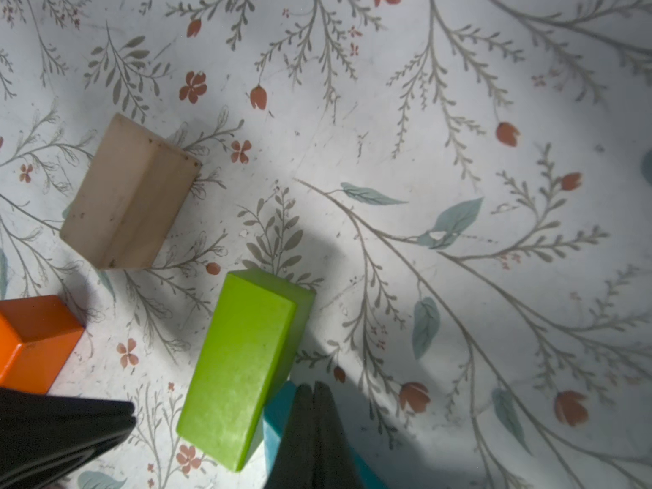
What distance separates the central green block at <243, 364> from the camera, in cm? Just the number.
10.2
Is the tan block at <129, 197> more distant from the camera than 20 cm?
No.
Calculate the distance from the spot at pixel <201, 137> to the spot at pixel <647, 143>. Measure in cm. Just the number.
18.5
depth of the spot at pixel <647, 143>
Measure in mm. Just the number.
107
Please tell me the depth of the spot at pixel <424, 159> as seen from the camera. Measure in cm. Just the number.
12.2
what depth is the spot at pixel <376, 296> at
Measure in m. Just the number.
0.122
